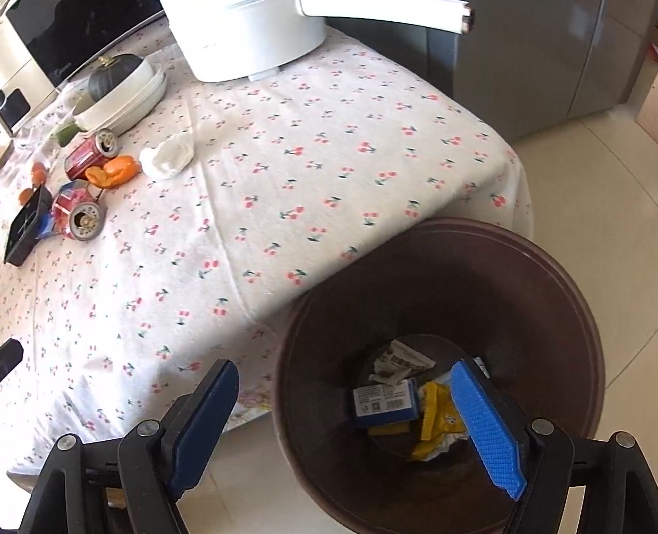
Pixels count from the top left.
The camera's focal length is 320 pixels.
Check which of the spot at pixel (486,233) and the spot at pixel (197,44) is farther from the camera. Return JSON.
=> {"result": "spot at pixel (197,44)"}
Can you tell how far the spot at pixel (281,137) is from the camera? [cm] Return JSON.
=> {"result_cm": 29.4}
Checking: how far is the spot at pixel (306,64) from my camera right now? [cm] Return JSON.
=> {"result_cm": 36.6}
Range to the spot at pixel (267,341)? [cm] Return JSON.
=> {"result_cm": 25.5}
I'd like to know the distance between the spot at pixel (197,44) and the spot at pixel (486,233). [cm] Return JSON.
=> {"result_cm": 40.9}
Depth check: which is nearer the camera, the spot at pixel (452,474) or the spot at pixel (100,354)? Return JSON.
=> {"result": "spot at pixel (100,354)"}
